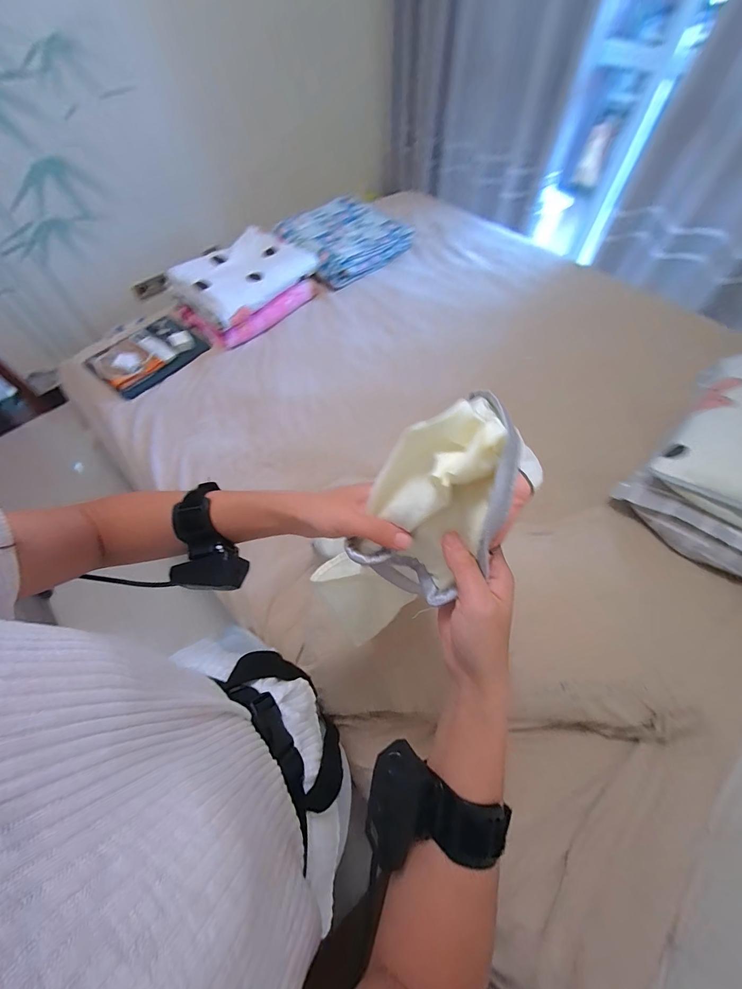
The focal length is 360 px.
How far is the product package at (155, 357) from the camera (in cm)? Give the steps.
Edge pixels: (103, 382), (189, 328)
Real size ≈ 33.9 cm
Size in the image = √((189 − 103)² + (382 − 328)²) = 102 px
Distance = focal length × real size ÷ size in the image = 360 × 33.9 ÷ 102 = 119.6 cm
